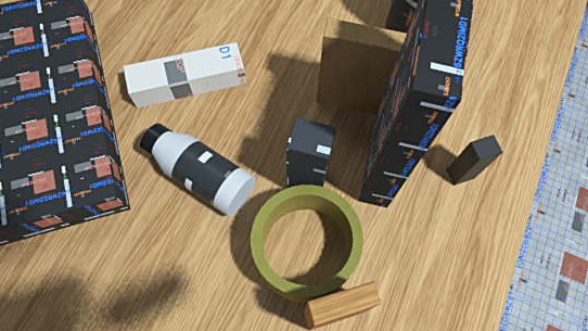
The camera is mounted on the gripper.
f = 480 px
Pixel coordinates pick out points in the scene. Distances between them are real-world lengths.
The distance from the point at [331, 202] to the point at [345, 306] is 0.104 metres.
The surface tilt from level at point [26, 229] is 90 deg.
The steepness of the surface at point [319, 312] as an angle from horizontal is 0 deg.
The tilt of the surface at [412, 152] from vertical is 0 deg.
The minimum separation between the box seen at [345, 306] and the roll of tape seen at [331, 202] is 0.005 metres.
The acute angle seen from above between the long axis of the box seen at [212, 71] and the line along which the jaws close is 16 deg.
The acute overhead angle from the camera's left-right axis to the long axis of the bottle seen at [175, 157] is 34 deg.
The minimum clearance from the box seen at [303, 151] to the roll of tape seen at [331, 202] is 0.003 metres.
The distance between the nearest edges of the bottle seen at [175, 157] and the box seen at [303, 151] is 0.029 metres.
